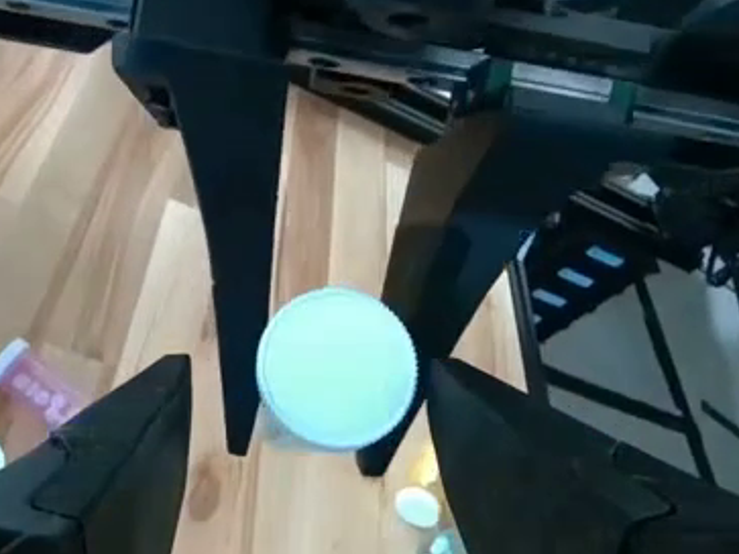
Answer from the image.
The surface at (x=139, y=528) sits 6.9cm from the camera.
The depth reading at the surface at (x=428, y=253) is 13.8cm.
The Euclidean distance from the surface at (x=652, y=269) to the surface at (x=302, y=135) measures 46.2cm.
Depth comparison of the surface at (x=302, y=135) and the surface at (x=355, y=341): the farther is the surface at (x=302, y=135).
